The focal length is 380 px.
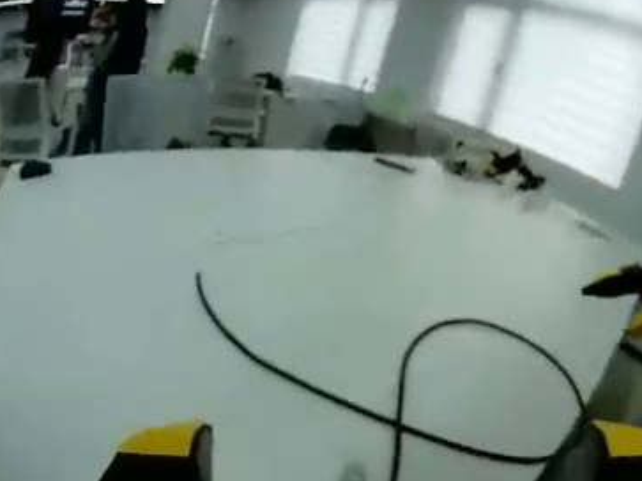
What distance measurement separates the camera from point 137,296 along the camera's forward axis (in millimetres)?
465

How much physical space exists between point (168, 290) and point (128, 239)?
0.17m

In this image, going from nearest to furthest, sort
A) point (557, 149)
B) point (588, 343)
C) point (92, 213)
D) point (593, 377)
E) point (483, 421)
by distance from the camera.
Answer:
point (483, 421), point (593, 377), point (588, 343), point (92, 213), point (557, 149)

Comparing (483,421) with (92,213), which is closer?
(483,421)

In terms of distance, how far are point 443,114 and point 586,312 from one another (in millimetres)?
2256

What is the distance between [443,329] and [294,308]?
0.22 m

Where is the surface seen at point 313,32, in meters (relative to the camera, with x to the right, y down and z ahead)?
(-0.168, -2.211, 3.585)

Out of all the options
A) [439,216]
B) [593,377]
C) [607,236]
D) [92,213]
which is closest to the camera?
[593,377]

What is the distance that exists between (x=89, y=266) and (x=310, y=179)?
27.24 inches

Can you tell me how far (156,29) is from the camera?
442.9 cm

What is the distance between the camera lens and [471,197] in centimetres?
130.5

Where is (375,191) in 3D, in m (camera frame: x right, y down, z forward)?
(0.159, -0.144, 1.090)

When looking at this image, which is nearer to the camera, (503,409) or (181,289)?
(503,409)

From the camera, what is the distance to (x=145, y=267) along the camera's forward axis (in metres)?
0.53

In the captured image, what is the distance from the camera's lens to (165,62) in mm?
4774

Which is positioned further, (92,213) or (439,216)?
(439,216)

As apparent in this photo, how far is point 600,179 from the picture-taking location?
5.826 ft

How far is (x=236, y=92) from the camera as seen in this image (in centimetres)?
292.1

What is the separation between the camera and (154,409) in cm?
31.7

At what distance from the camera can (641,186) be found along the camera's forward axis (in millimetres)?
1571

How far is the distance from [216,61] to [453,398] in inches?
238.95

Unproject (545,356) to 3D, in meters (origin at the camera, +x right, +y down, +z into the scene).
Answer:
(0.346, 0.182, 0.491)

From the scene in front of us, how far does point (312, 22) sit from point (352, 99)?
3.963 ft
